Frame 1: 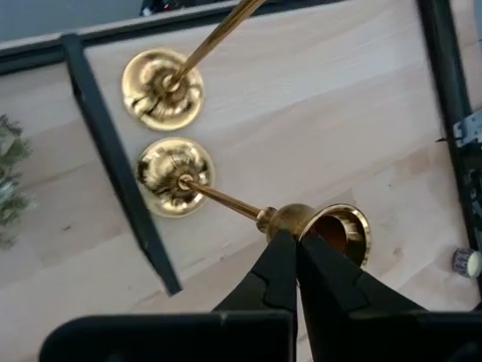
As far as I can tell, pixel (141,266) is 42.2 cm from the camera.
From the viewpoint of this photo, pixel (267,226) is 11.7 cm away.
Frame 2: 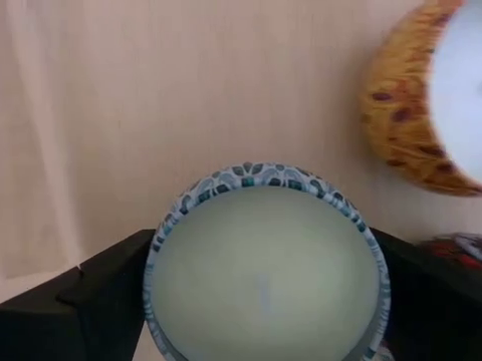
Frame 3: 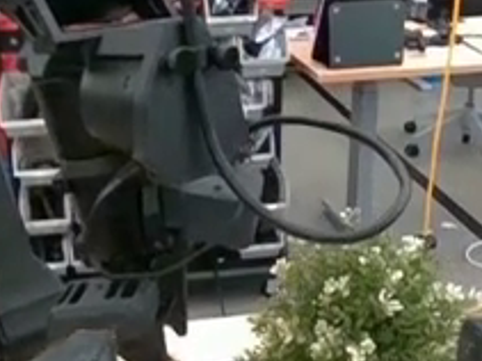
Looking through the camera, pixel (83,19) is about 39.7 cm away.
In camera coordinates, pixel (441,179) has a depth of 344.0 cm.
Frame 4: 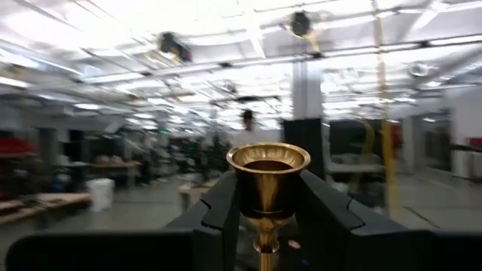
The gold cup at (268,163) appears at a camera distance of 10.4 cm.
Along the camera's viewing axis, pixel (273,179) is 8.5 cm out.
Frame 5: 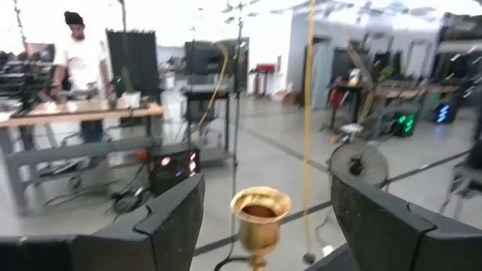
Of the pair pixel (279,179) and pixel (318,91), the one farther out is pixel (318,91).
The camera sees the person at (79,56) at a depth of 256.0 cm.
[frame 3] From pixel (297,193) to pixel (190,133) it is 280.9 cm.
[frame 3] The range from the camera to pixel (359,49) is 223.5 cm.
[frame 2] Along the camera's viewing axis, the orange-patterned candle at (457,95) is 9.0 cm out.
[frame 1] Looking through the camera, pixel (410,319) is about 3.7 cm away.
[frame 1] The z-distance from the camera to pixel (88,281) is 39.9 cm.
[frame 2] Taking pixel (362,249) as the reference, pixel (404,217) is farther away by 5.3 cm.
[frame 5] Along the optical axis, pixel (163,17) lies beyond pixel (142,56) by 203.4 cm.
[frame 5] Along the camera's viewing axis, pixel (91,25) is 258.1 cm out.
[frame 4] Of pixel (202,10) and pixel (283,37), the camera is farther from pixel (283,37).
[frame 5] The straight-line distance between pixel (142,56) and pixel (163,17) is 252.8 cm.
